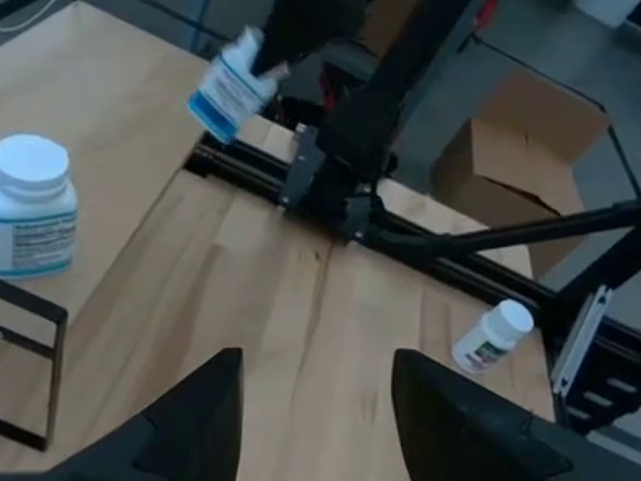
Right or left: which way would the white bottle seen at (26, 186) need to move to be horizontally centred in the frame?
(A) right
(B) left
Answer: A
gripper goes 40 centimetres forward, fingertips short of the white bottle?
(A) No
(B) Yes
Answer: A
